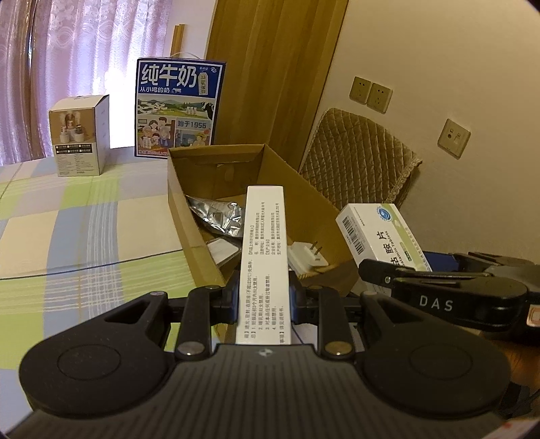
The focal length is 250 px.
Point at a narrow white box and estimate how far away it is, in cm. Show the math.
Position in the image: (265, 257)
Edge pixels: (241, 265), (288, 265)
Apparent size = 288 − 241 = 47 px
True size ≈ 2.5 cm
Distance from the camera = focal length × true size ÷ apparent size = 250 × 2.5 ÷ 47 = 13.3 cm
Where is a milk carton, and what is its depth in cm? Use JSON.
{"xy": [179, 108], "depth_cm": 56.9}
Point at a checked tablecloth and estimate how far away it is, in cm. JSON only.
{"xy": [84, 216], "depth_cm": 41.7}
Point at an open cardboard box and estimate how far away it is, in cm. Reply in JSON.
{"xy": [189, 216], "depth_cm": 30.4}
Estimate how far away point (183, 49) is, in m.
0.812
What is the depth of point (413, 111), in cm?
62.8
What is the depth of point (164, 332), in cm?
8.2
